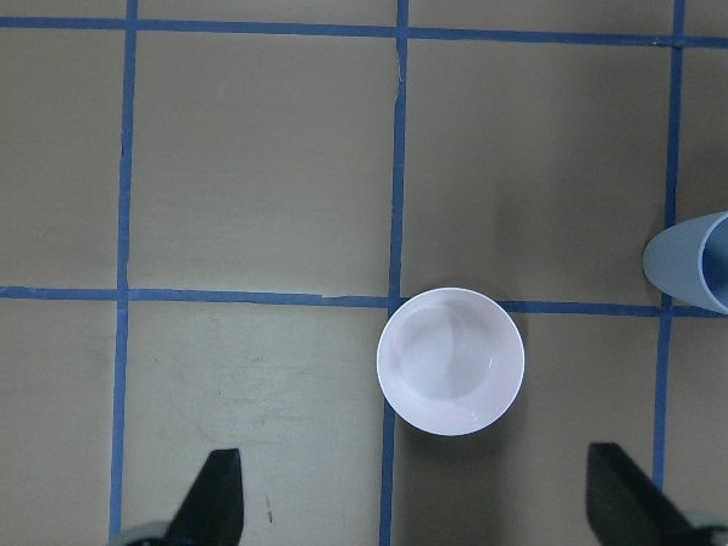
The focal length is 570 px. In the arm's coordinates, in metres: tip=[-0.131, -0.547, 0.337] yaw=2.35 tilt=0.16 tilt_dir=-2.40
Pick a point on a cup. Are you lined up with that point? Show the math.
Cup: pixel (698, 260)
Going straight down, the gripper lands at: (383, 341)
Gap right in the picture ≈ 0.220 m
Gap up in the picture ≈ 0.060 m
Picture right, in the arm's axes = (cos(yaw), sin(yaw)) = (cos(2.35), sin(2.35)) = (-0.703, 0.711)
Picture up, in the arm's axes = (-sin(yaw), cos(yaw)) = (-0.711, -0.703)
Move = gap right * picture right + gap up * picture up = 0.220 * (-0.703, 0.711) + 0.060 * (-0.711, -0.703) = (-0.197, 0.114) m
Target = tip + move = (-0.131, -0.547) + (-0.197, 0.114) = (-0.328, -0.433) m
Length of the move = sqrt((-0.197)^2 + 0.114^2) = 0.228 m
Lined up (within 0.02 m)? 0.228 >= 0.02, so no
